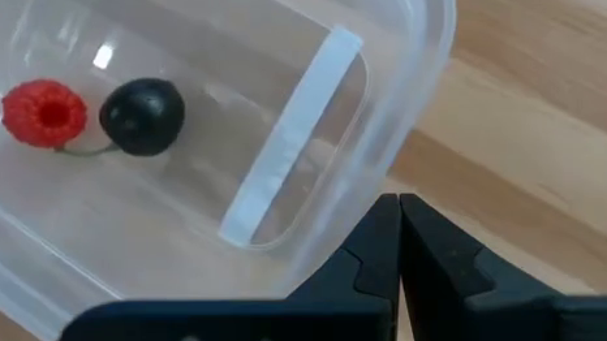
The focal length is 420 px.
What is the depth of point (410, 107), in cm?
14.0
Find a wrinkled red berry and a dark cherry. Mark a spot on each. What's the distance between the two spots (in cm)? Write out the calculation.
Wrinkled red berry: at (43, 107), depth ≈ 15.1 cm
Dark cherry: at (143, 111), depth ≈ 14.0 cm
Gap across the image ≈ 4.2 cm
Depth gap = 15.1 - 14.0 = 1.1 cm
Straight-line distance = sqrt(gap across the image^2 + depth gap^2) = sqrt(4.2^2 + 1.1^2) = 4.3 cm
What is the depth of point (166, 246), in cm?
15.2
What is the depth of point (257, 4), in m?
0.151
